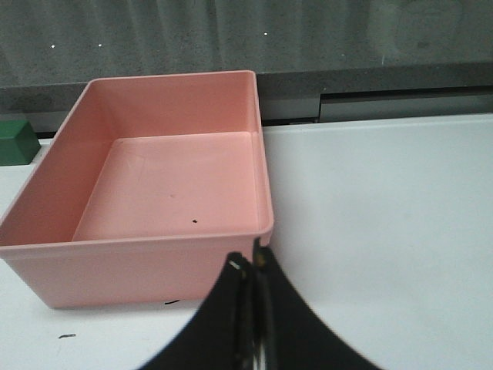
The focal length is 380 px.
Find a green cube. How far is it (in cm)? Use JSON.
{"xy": [19, 144], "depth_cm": 54.8}
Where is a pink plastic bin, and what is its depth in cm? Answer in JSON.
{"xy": [148, 186], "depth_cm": 50.9}
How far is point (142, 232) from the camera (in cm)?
44.7
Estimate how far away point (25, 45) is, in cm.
65.1
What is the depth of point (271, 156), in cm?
55.5
